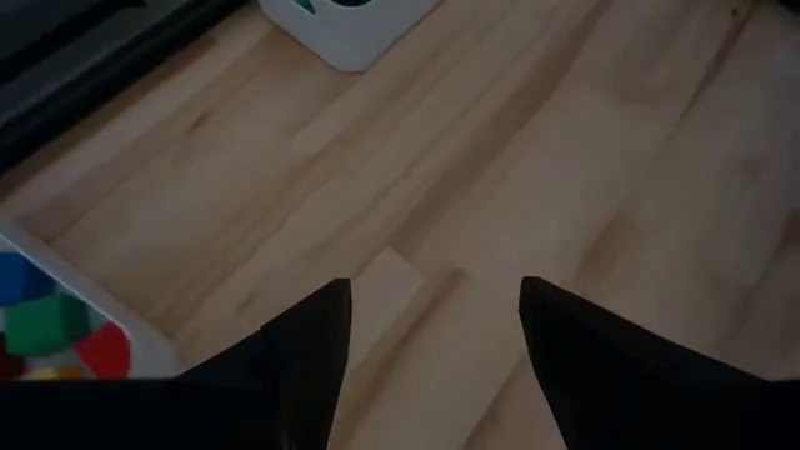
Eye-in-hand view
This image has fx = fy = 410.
The sideways and vertical offset from the gripper's axis to the small red block at [104, 349] is eighteen centimetres left and nine centimetres down.
The small red block at [104, 349] lies ahead of the gripper tips, along the gripper axis, by nine centimetres.
